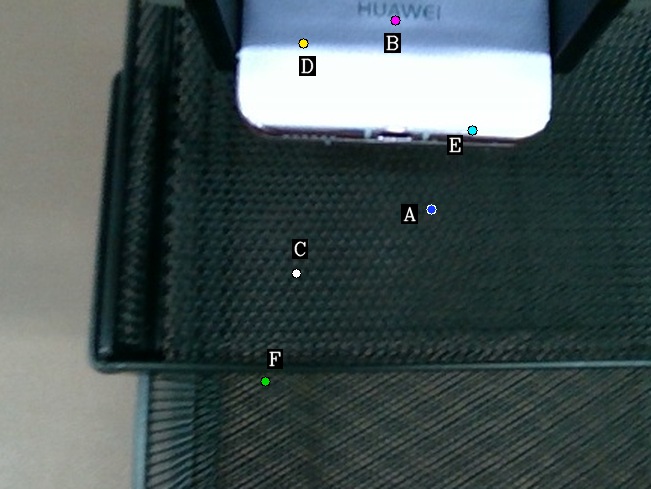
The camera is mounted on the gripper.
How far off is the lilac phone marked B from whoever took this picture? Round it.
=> Maybe 0.14 metres.
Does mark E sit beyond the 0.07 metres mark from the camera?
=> yes
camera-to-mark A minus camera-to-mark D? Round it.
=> Close to 0.17 metres.
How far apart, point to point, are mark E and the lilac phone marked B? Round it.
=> Just about 0.03 metres.
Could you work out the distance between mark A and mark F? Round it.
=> Estimated: 0.12 metres.
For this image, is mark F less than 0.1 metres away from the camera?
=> no
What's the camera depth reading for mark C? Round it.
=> 0.29 metres.
